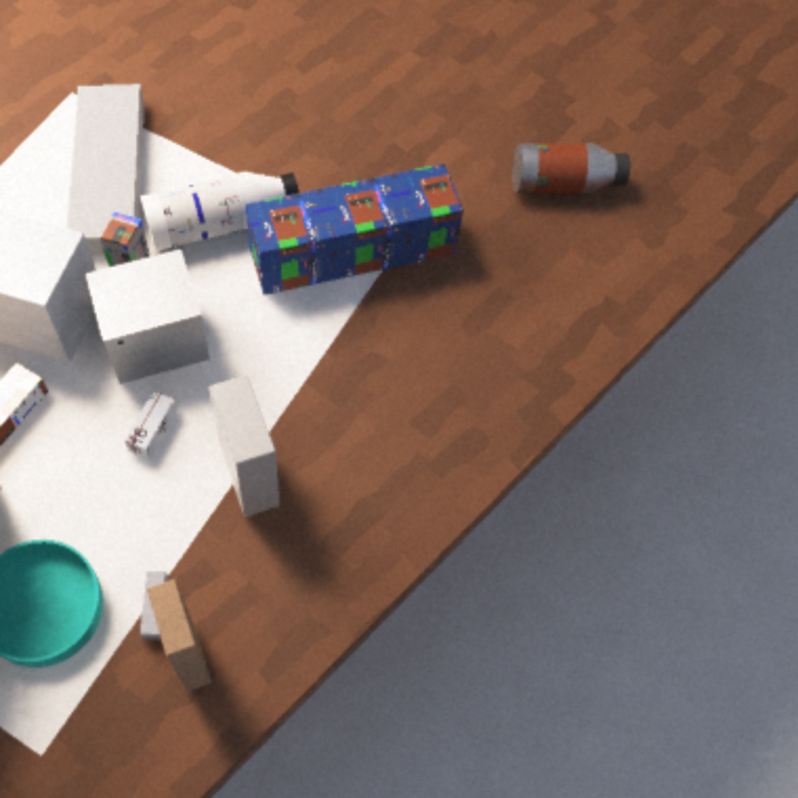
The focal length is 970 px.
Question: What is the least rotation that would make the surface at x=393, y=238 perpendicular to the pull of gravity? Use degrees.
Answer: ~90°

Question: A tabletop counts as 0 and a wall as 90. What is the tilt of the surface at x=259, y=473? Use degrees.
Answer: ~90°

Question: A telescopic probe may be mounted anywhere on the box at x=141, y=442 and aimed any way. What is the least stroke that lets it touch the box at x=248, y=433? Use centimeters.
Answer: ~4.9 centimeters

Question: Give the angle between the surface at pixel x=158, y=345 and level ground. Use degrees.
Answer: ~90°

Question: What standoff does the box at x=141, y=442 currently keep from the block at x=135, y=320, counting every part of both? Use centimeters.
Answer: ~2.7 centimeters

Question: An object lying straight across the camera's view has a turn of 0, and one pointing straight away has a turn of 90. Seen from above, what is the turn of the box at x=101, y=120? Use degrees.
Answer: ~85°

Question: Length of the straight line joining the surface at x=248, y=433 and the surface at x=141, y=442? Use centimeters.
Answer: ~13.3 centimeters

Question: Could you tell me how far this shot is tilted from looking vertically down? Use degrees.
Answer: ~28°

